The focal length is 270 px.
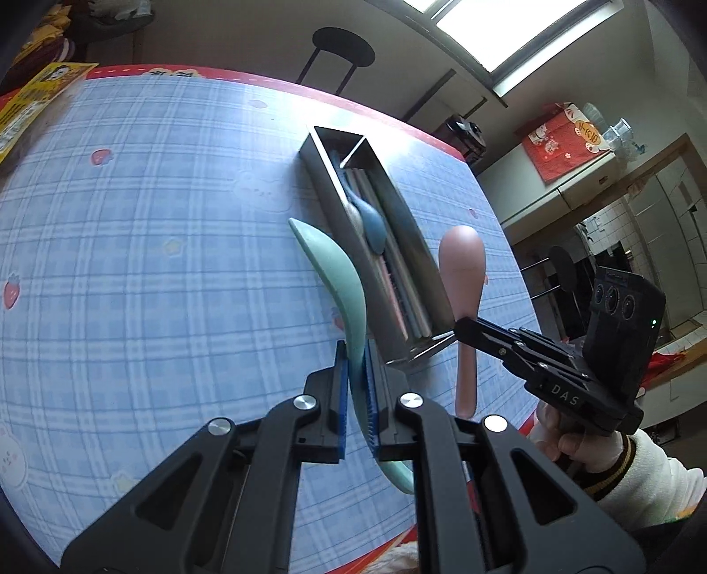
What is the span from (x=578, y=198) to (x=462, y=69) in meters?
1.19

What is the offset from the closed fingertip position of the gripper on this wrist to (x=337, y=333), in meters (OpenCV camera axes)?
(-0.014, 0.010, 0.111)

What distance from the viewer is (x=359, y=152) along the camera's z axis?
13.58 inches

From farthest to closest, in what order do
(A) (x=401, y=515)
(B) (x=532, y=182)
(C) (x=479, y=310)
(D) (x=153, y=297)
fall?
1. (B) (x=532, y=182)
2. (C) (x=479, y=310)
3. (A) (x=401, y=515)
4. (D) (x=153, y=297)

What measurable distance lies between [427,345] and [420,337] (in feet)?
0.09

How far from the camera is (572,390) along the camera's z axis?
0.11 metres

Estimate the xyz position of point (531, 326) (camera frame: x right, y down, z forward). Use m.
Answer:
(0.378, 0.091, 0.485)

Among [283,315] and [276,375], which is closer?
[276,375]

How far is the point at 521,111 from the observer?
1329mm

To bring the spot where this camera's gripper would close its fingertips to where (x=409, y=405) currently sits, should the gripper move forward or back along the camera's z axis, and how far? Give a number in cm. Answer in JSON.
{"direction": "back", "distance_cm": 5.3}

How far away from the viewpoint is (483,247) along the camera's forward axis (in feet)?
0.62

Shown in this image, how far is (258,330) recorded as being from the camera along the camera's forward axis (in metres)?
0.20

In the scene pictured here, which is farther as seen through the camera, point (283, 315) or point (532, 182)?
point (532, 182)

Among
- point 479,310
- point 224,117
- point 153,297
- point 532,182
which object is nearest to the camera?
point 153,297

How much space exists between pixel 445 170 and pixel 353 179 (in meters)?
0.30

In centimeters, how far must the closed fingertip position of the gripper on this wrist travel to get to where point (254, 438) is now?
7.1

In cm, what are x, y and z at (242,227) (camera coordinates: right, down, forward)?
(-10.1, -5.1, 22.9)

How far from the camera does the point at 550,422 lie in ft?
0.51

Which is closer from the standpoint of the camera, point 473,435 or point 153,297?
point 473,435

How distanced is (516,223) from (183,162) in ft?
6.37

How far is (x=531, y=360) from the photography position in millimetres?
148

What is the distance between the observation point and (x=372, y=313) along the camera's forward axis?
0.26 m

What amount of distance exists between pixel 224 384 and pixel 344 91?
1364 millimetres

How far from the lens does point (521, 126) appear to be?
4.767ft

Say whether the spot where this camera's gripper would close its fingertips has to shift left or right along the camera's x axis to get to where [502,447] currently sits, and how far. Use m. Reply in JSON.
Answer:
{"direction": "right", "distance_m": 0.040}

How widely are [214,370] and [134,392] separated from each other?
66mm

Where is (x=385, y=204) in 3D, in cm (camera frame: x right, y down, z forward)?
(4.0, -9.7, 32.6)
